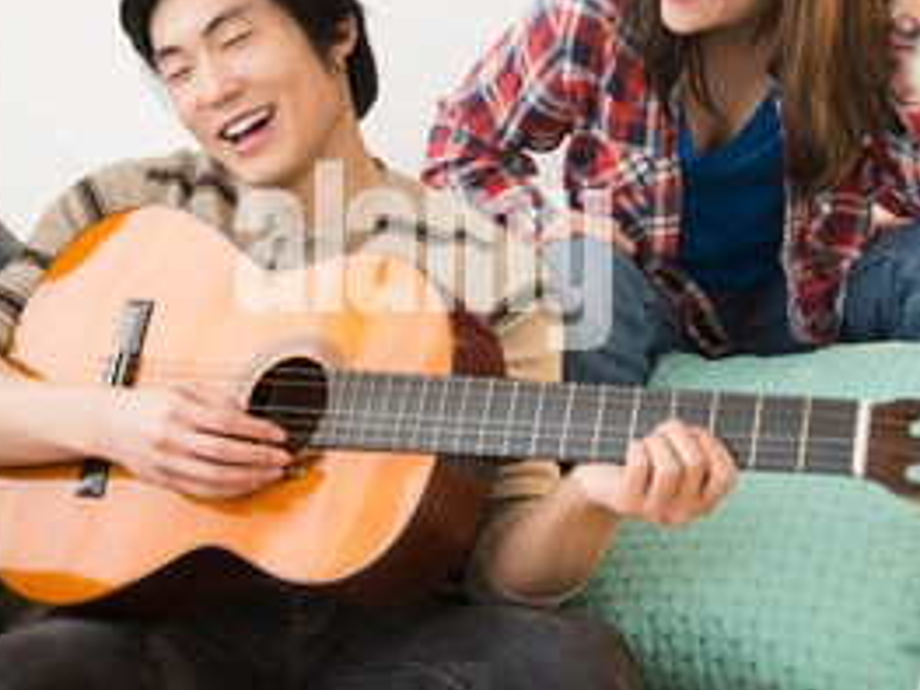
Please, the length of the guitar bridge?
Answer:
roughly 0.6 feet
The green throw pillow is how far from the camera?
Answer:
roughly 6.5 feet
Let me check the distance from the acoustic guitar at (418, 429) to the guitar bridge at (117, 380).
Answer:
roughly 1.1 feet
